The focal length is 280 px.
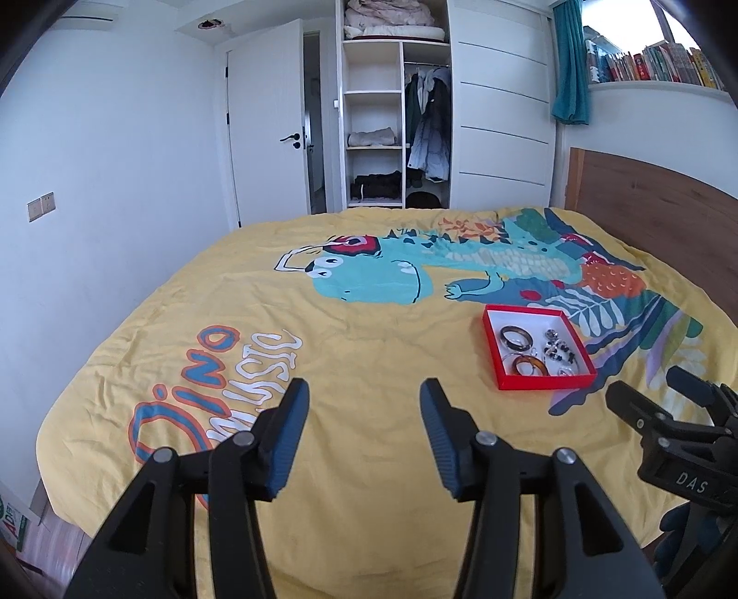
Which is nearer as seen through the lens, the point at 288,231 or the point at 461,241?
the point at 461,241

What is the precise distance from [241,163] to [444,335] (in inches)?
88.83

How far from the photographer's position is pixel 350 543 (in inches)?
9.28

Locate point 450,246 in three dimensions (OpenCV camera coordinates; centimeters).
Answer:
(30.0, -22.7, 95.2)

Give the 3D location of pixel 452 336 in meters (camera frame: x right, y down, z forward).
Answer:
(0.175, 0.052, 0.550)

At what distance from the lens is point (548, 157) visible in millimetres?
1388

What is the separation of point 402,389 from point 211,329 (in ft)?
1.437

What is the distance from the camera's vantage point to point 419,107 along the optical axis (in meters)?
1.422

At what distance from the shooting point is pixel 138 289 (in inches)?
52.58

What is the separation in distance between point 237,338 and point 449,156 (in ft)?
5.199

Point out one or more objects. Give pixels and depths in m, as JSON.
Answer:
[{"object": "open wardrobe", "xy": [397, 138], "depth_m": 1.570}, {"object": "white door", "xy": [268, 134], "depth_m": 1.739}]

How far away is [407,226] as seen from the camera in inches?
44.54

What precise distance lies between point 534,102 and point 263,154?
1.977 m

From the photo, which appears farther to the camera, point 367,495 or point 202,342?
point 202,342

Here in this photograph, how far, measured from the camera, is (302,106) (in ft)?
5.069

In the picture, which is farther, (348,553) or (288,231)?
(288,231)

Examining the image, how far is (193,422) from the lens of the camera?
1.185ft

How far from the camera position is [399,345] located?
538 mm
